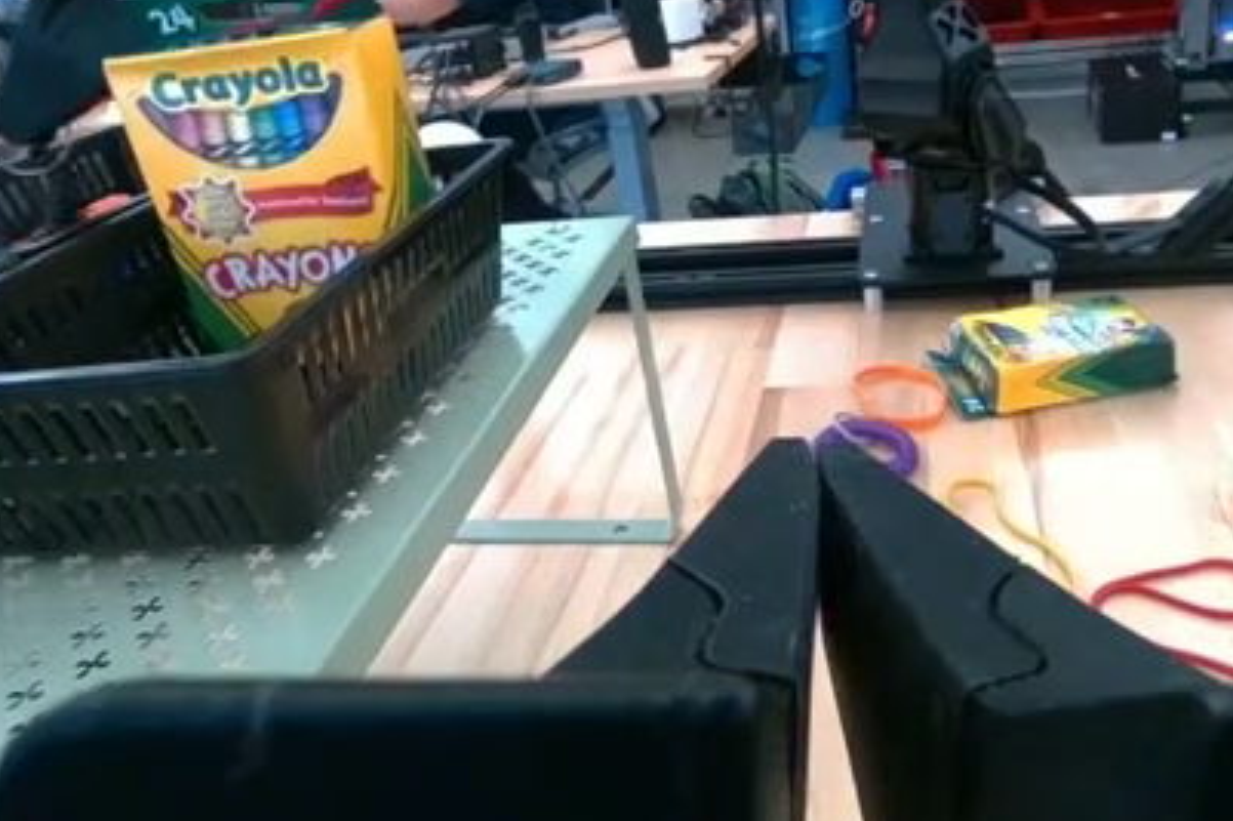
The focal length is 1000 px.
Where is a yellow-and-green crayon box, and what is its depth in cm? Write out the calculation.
Position in the image: (269, 124)
Endpoints: (156, 207), (415, 141)
Apparent size = √((415 - 156)² + (207 - 141)²) = 267 px
Actual size ≈ 7.5 cm
Depth = focal length × actual size / apparent size = 1000 × 7.5 / 267 = 28.1 cm
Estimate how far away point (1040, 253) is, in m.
0.633
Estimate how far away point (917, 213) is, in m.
0.643
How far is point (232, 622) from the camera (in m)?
0.195
